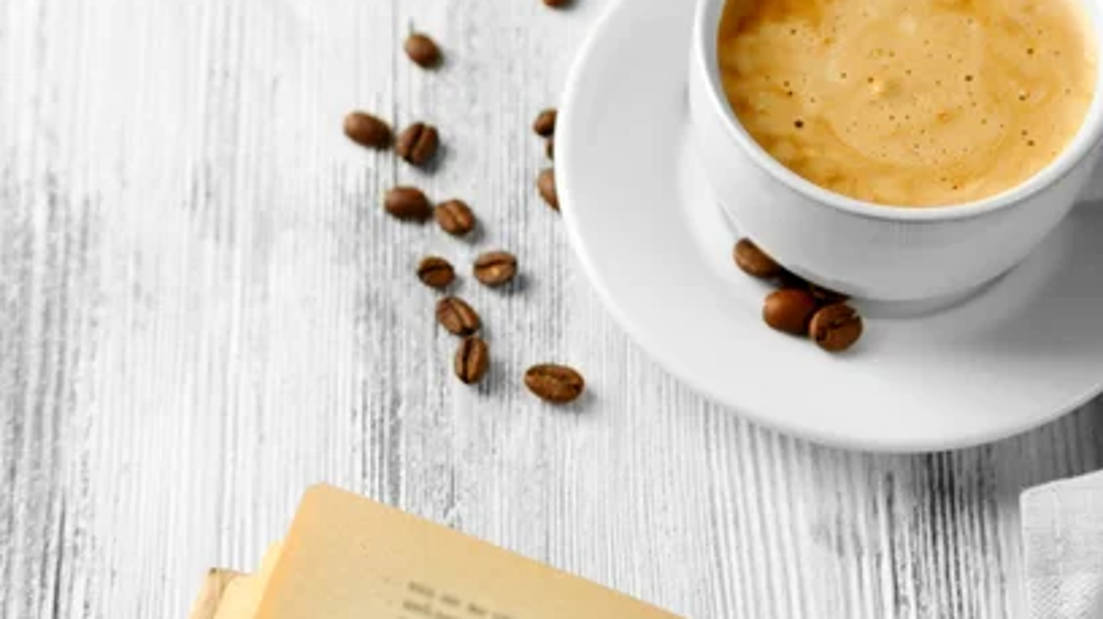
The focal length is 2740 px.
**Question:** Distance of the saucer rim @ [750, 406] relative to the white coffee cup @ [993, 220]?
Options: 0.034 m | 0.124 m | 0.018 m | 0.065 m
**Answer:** 0.065 m

